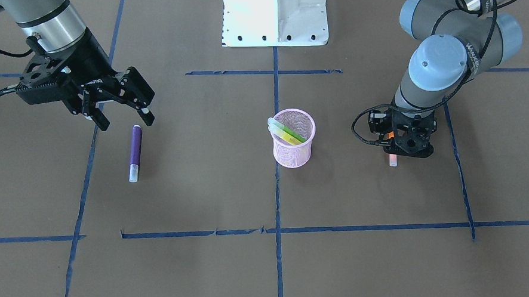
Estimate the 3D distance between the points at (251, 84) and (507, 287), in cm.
70.3
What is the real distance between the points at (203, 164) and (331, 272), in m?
0.35
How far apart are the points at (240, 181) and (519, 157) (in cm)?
62.5
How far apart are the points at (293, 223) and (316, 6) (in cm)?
58.7
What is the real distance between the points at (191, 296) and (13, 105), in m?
0.61
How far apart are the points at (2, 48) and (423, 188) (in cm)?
104.8
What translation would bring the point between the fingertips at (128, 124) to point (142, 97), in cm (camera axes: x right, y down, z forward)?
5.3, -3.4, -7.0
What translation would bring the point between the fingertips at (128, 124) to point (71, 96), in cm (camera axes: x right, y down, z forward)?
-7.4, -4.0, -4.5
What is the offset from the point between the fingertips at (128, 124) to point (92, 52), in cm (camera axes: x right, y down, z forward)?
0.1, -8.7, -12.5
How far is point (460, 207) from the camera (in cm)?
87.5
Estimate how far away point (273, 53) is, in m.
1.02
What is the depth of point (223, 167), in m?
0.89
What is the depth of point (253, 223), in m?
0.84
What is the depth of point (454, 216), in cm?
86.5
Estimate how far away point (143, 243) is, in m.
0.81
